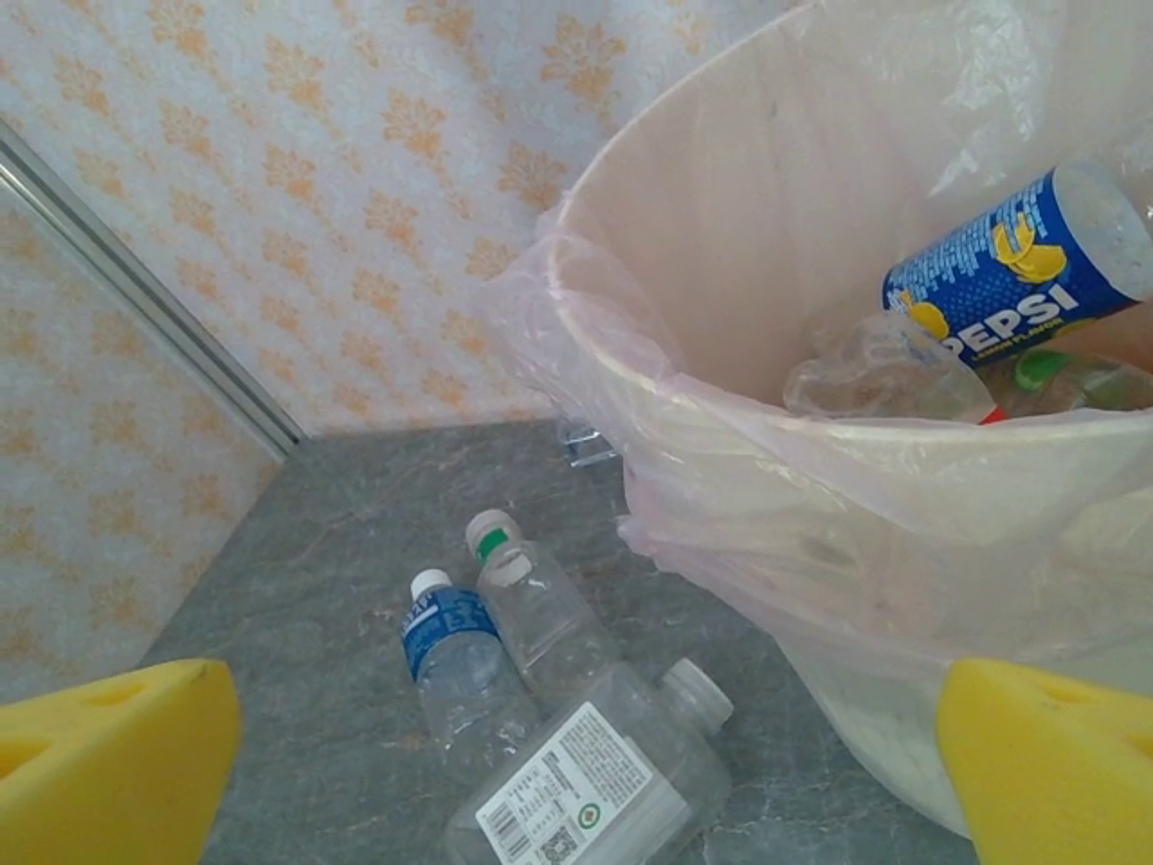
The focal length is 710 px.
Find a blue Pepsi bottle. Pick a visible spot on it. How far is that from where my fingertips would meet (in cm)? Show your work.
Where the fingertips would meet: at (586, 691), depth ≈ 9.3 cm
Blue Pepsi bottle: at (1009, 269), depth ≈ 25.6 cm
Ahead = object depth - fingertip depth = 25.6 - 9.3 = 16.3 cm
Right of the fingertips ≈ 15.6 cm
Down from the fingertips ≈ -9.3 cm
Straight-line distance = sqrt(ahead^2 + right^2 + down^2) = sqrt(16.3^2 + 15.6^2 + (-9.3)^2) = 24.4 cm
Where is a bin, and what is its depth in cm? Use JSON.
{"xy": [809, 521], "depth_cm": 14.6}
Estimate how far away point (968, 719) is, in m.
0.087
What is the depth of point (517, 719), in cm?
41.9
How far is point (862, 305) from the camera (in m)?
0.356
